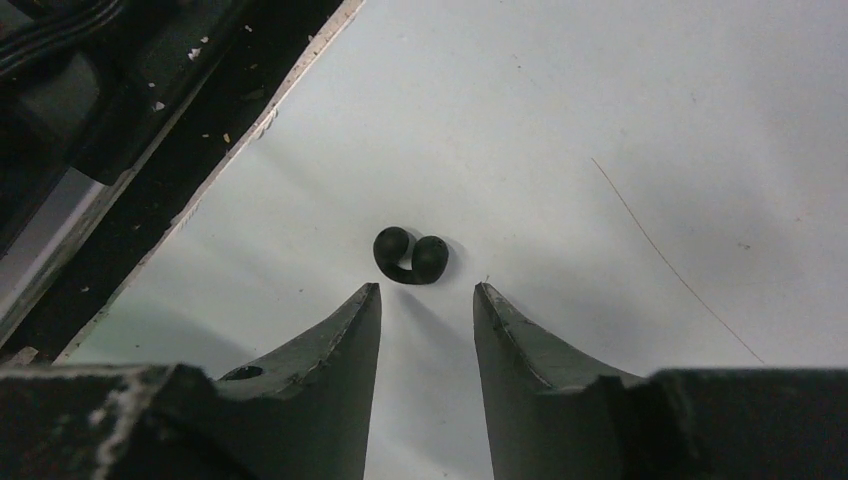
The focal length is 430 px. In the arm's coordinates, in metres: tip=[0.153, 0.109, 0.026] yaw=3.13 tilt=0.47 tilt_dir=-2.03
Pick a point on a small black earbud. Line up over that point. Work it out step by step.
Small black earbud: at (393, 240)
Spot straight below the gripper: (420, 277)
Gap right in the image: about -0.009 m
Gap up in the image: about 0.014 m
Image right, in the arm's axes = (cos(yaw), sin(yaw)) = (cos(3.13), sin(3.13)) = (-1.000, 0.012)
Image up, in the arm's axes = (-sin(yaw), cos(yaw)) = (-0.012, -1.000)
Move = gap right * image right + gap up * image up = -0.009 * (-1.000, 0.012) + 0.014 * (-0.012, -1.000) = (0.009, -0.014) m
New position = tip + move = (0.153, 0.109) + (0.009, -0.014) = (0.162, 0.095) m
Distance to move = sqrt(0.009^2 + (-0.014)^2) = 0.017 m
Lined up to begin with (within 0.02 m)? 0.017 < 0.02, so yes
